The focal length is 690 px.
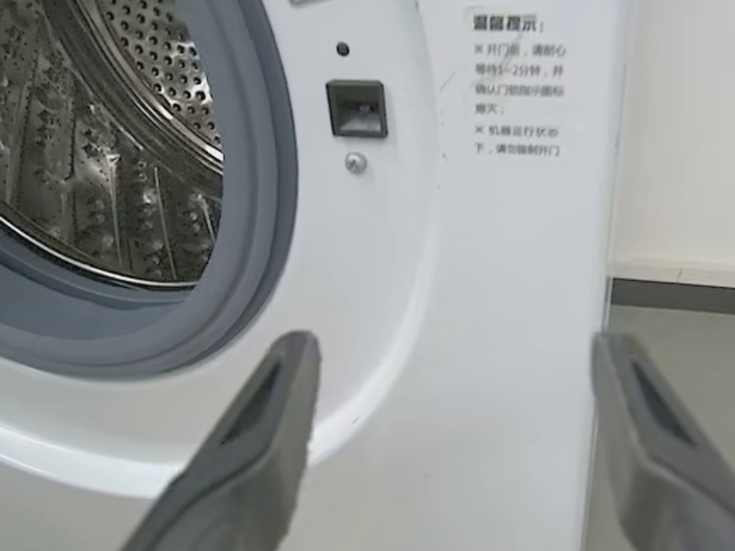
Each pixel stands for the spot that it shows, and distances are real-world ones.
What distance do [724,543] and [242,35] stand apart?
254 millimetres

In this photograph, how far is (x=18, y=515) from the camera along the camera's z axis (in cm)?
52.6

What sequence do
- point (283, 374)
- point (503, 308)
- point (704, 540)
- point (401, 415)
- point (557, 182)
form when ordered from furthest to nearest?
point (401, 415), point (503, 308), point (557, 182), point (283, 374), point (704, 540)

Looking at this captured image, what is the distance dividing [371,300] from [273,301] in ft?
0.183

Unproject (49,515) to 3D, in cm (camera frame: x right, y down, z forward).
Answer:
(-22.7, 17.2, 50.9)

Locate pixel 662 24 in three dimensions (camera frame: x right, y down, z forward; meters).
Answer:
(0.324, -0.278, 0.744)

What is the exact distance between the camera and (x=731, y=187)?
0.804 meters

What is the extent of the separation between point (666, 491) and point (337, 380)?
11.33 inches

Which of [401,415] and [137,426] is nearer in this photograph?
[401,415]

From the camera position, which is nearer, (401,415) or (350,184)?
(350,184)

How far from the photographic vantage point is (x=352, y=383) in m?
0.353

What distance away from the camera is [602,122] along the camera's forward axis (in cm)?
22.5

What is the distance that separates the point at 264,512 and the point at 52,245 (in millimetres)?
485

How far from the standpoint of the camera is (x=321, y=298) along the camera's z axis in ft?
1.107

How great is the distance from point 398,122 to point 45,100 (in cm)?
50.9

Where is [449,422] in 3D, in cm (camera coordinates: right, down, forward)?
(3.9, 7.0, 32.5)

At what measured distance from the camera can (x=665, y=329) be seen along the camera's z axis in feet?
2.900

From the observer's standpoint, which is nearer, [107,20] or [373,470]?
[373,470]

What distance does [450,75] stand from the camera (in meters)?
0.235

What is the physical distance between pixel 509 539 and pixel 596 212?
0.202 m

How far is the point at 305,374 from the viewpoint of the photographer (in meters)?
0.102

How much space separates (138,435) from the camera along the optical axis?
0.449 metres

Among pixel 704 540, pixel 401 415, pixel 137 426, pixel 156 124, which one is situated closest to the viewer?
pixel 704 540
